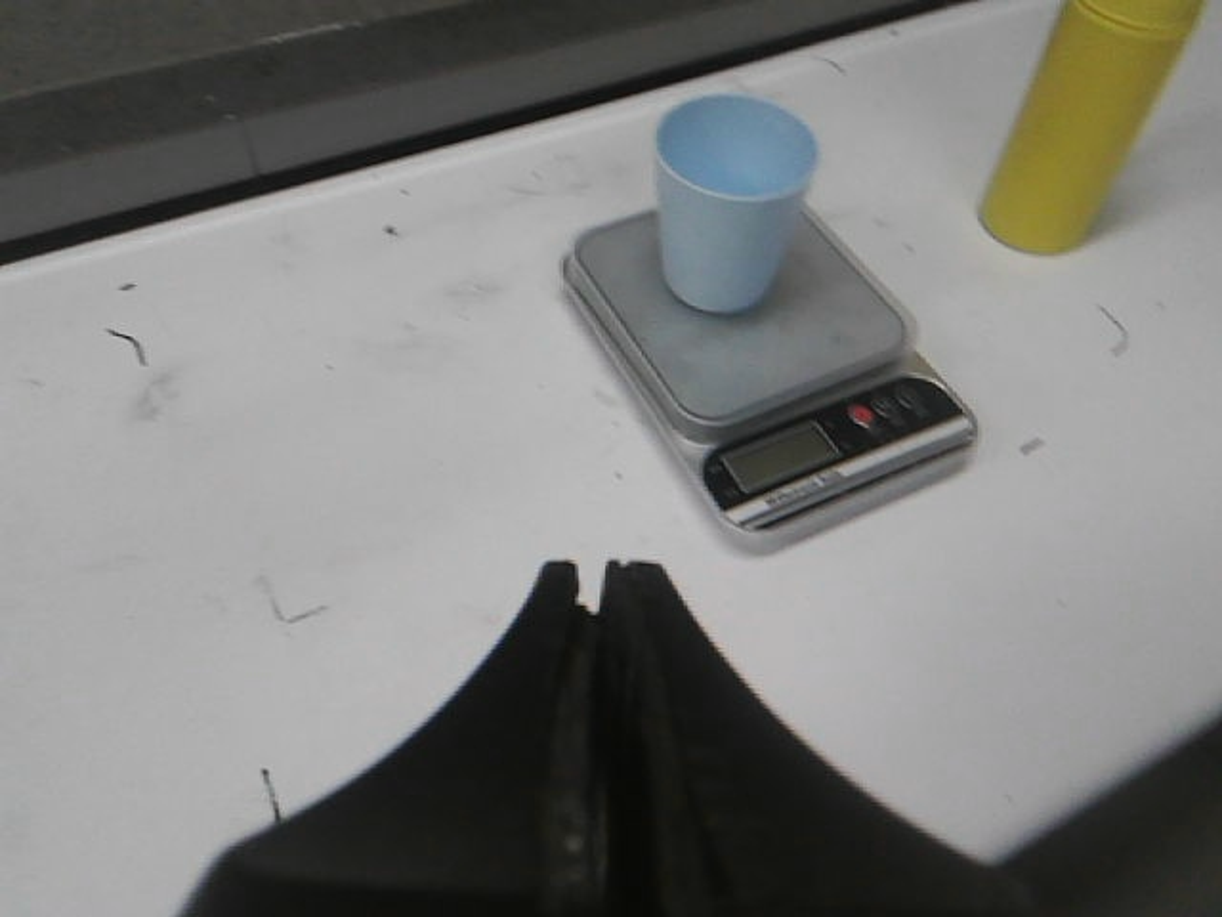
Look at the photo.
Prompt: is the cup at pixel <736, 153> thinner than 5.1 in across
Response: yep

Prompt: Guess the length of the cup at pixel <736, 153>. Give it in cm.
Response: It comes to about 10.2 cm.

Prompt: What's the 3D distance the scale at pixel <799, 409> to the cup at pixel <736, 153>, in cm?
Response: Somewhere around 12.9 cm.

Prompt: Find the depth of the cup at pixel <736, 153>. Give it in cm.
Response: Its depth is about 46.1 cm.

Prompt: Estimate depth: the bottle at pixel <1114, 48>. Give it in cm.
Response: Its depth is about 46.7 cm.

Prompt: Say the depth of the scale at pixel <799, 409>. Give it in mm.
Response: 459 mm from the camera.

